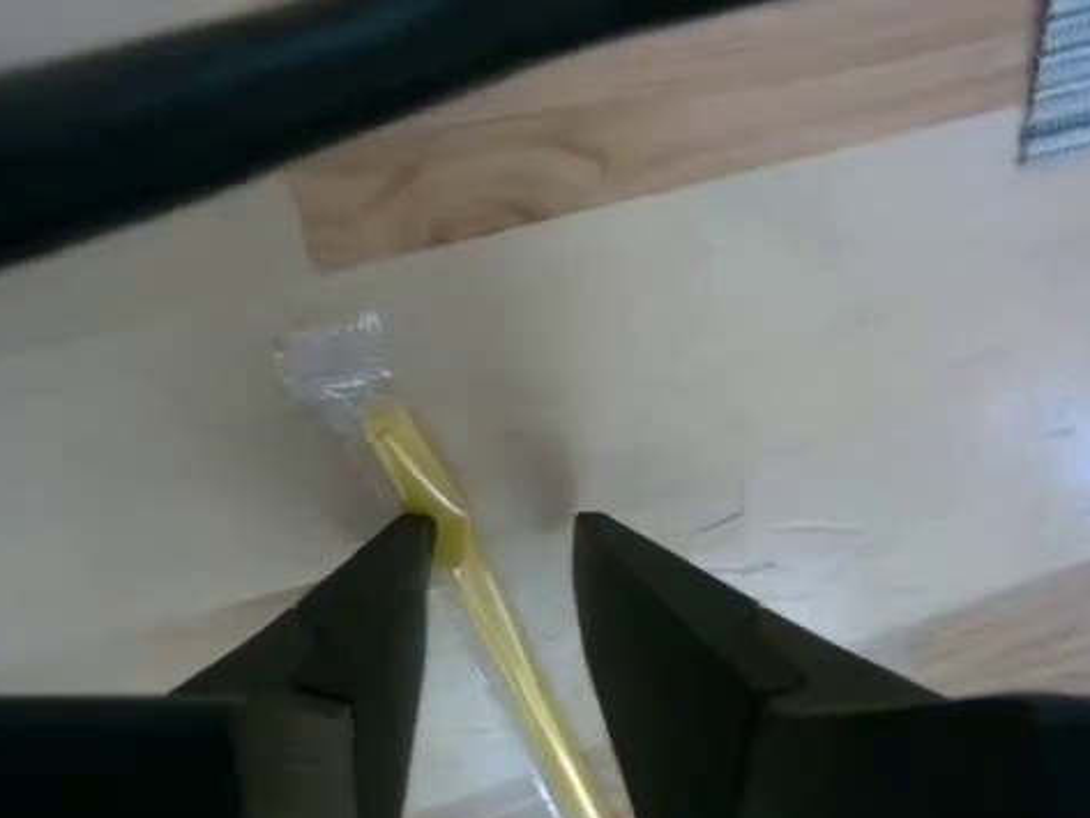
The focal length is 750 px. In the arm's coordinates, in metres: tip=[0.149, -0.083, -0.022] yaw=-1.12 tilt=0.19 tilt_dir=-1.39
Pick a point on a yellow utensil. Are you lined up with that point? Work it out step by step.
Yellow utensil: at (466, 586)
Where the gripper would land: (501, 544)
Offset right in the image ≈ -0.005 m
Offset up in the image ≈ -0.008 m
Image right, in the arm's axes = (cos(yaw), sin(yaw)) = (cos(-1.12), sin(-1.12)) = (0.436, -0.900)
Image up, in the arm's axes = (-sin(yaw), cos(yaw)) = (0.900, 0.436)
Move = offset right × image right + offset up × image up = -0.005 × (0.436, -0.900) + (-0.008) × (0.900, 0.436) = (-0.009, 0.001) m
Goal = tip + move = (0.149, -0.083) + (-0.009, 0.001) = (0.140, -0.082) m
Distance to move = √((-0.009)² + 0.001²) = 0.009 m
Lined up (within 0.02 m)? 0.009 < 0.02, so yes
